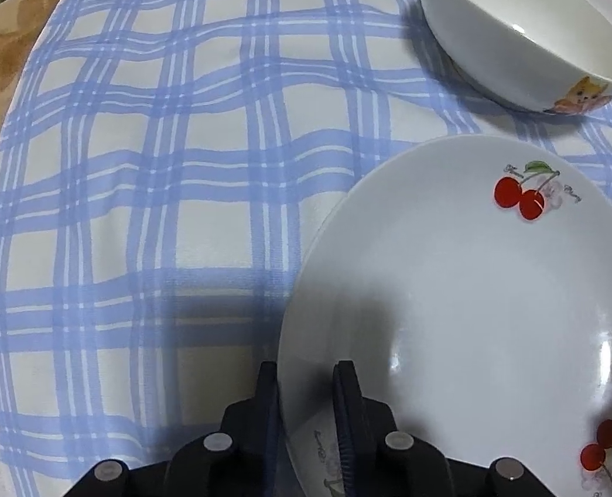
Give me the range from the camera to pixel (272,412). [millimetres]
89 mm.

Give me the range from the camera to pixel (457,79). [millimetres]
177 mm.

Give me the range from the camera to pixel (537,92). [millimetres]
135 mm.

Give me the range from the camera to pixel (277,18). [millimetres]
193 mm.

Give me the range from the camera to pixel (82,376). [millimetres]
125 mm.

Give me the range from the camera to pixel (460,57). [millimetres]
153 mm.

